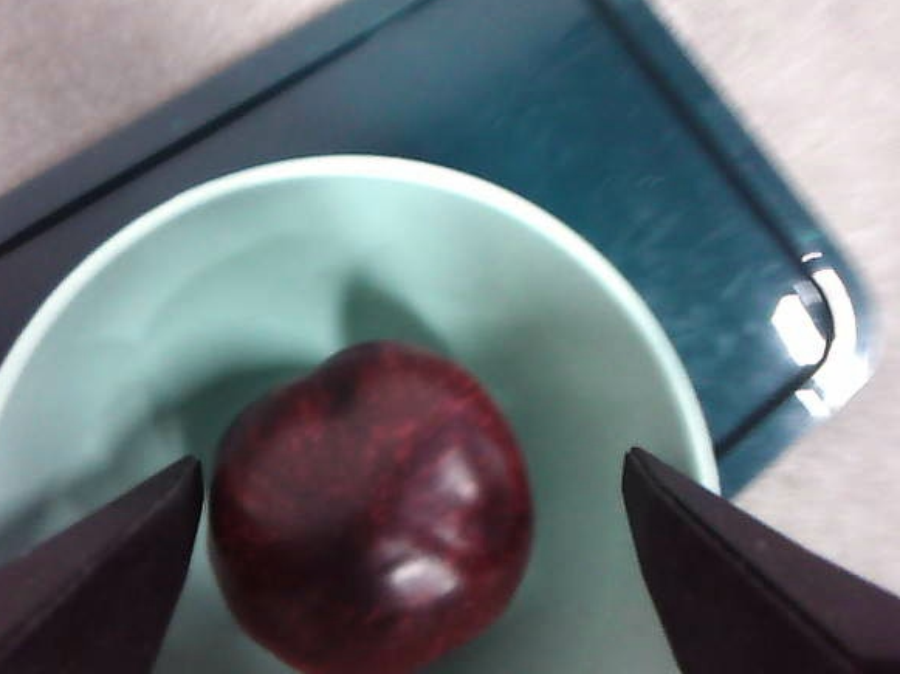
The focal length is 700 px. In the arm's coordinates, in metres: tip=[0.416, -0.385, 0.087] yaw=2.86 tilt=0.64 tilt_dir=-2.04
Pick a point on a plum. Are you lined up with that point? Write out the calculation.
Plum: at (370, 504)
Going straight down, the gripper lands at: (421, 472)
Gap right in the picture ~ -0.010 m
Gap up in the picture ~ -0.006 m
Picture right, in the arm's axes = (cos(yaw), sin(yaw)) = (cos(2.86), sin(2.86)) = (-0.961, 0.278)
Picture up, in the arm's axes = (-sin(yaw), cos(yaw)) = (-0.278, -0.961)
Move = gap right * picture right + gap up * picture up = -0.010 * (-0.961, 0.278) + (-0.006) * (-0.278, -0.961) = (0.011, 0.003) m
Goal = tip + move = (0.416, -0.385) + (0.011, 0.003) = (0.427, -0.382) m
Length of the move = sqrt(0.011**2 + 0.003**2) = 0.011 m
Lined up (within 0.02 m)? 0.011 < 0.02, so yes
